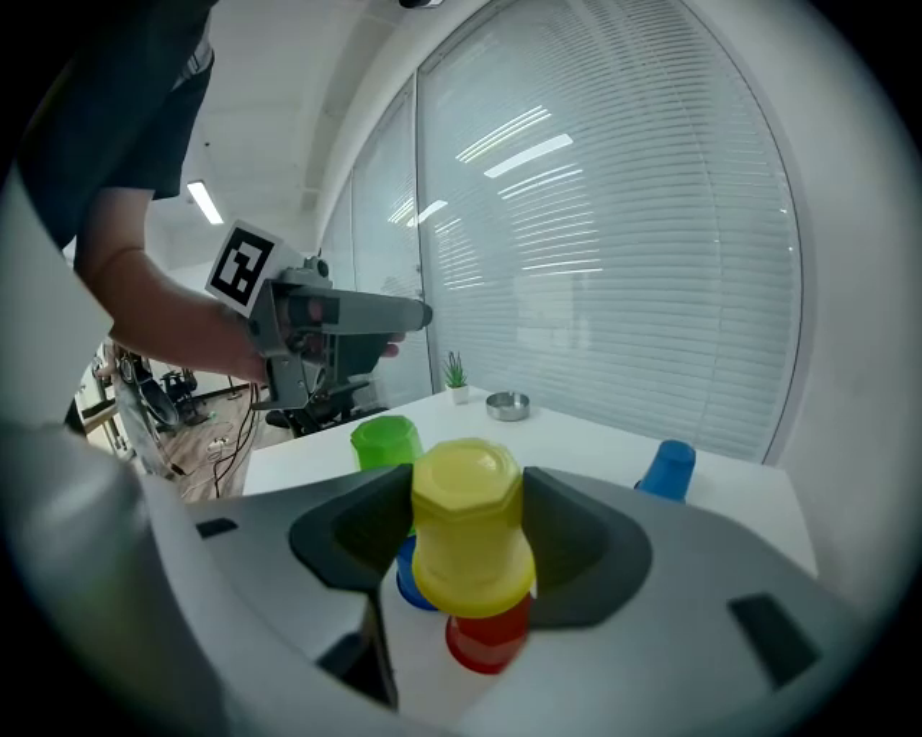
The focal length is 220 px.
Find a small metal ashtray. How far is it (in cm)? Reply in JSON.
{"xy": [507, 413], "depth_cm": 43.7}
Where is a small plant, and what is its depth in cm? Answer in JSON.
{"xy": [455, 377], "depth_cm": 54.1}
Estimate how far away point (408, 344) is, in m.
1.018
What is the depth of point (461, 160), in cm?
56.2
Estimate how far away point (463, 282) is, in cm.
68.3
